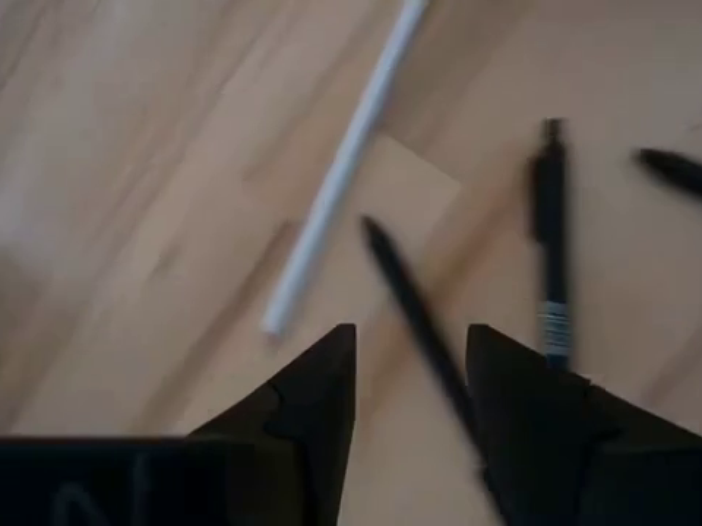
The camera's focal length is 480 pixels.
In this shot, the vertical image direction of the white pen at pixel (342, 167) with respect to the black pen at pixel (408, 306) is up.
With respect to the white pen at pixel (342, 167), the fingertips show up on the right side of the frame.
